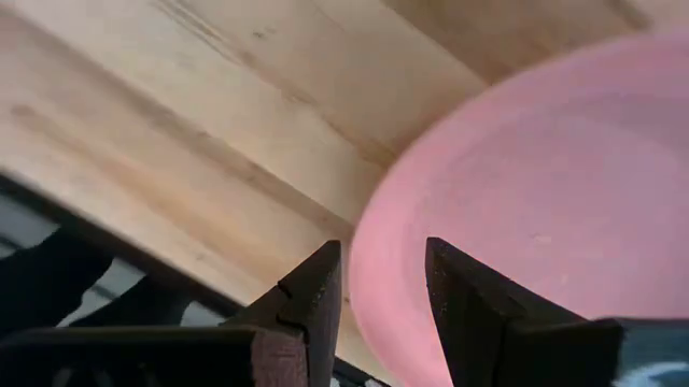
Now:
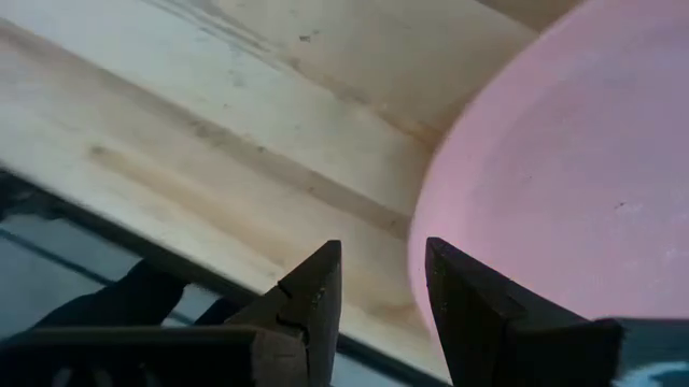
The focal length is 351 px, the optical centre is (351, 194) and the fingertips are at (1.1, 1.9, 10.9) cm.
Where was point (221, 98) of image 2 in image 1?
[166, 78]
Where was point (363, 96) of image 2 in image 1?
[311, 99]
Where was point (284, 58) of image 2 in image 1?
[235, 50]
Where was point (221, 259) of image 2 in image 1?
[149, 237]
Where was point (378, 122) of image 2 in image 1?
[325, 127]
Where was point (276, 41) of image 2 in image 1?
[228, 31]
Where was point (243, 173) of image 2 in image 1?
[182, 155]
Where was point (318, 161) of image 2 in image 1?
[260, 154]
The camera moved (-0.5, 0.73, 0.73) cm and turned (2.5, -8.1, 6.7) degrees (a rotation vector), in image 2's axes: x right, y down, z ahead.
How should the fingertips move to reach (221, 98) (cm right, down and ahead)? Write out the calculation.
Same point in image 1: (166, 78)
Lens distortion: small
Without the rotation = (166, 78) rotated by (-2.5, 8.1, -6.7) degrees = (217, 119)
Disparity in y = 119 - 98 = 21 px
Pixels from centre = 119 - 194 = -75 px
Depth = (focal length · move down - pixels from centre · move ahead) / disparity = (351 · 0.73 - (-75) · 0.73) / 21 = (256.23 - (-54.75)) / 21 = 310.98 / 21 = 14.8 cm
Right of the camera = (x - centre x) · depth / focal length = (221 - 351) · 14.8 / 351 = -5.5 cm
Down from the camera = (y - centre y) · depth / focal length = (98 - 194) · 14.8 / 351 = -4.0 cm
Offset = (right, down, depth) - fingertips = (-5.5, -4.0, 14.8) - (1.1, 1.9, 10.9) = (-6.6, -5.9, 3.9) cm
Between the fingers? no
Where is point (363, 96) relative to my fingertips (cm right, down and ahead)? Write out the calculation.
Same point in image 1: (311, 99)
Lens distortion: small
Without the rotation = (311, 99) rotated by (-2.5, 8.1, -6.7) degrees = (351, 118)
Disparity in y = 118 - 96 = 22 px
Pixels from centre = 118 - 194 = -76 px
Depth = (focal length · move down - pixels from centre · move ahead) / disparity = (351 · 0.73 - (-76) · 0.73) / 22 = (256.23 - (-55.48)) / 22 = 311.71 / 22 = 14.2 cm
Right of the camera = (x - centre x) · depth / focal length = (363 - 351) · 14.2 / 351 = 0.5 cm
Down from the camera = (y - centre y) · depth / focal length = (96 - 194) · 14.2 / 351 = -4.0 cm
Offset = (right, down, depth) - fingertips = (0.5, -4.0, 14.2) - (1.1, 1.9, 10.9) = (-0.6, -5.9, 3.3) cm
Between the fingers? no
